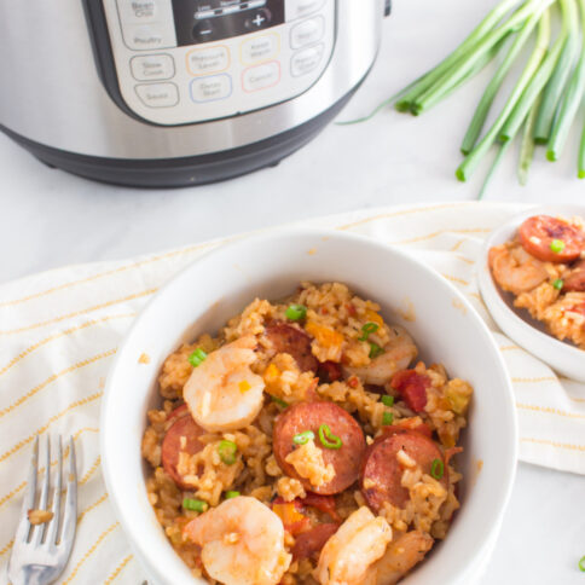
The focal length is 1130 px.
The distance from the camera to the shrimp @ (226,388) is 44 centimeters.
The estimated distance from the shrimp @ (226,388) to the control panel button @ (148,36) is 17 centimeters.
In this photo, of the sliced sausage @ (331,456) and the point at (435,156), the one closer to the camera is the sliced sausage @ (331,456).
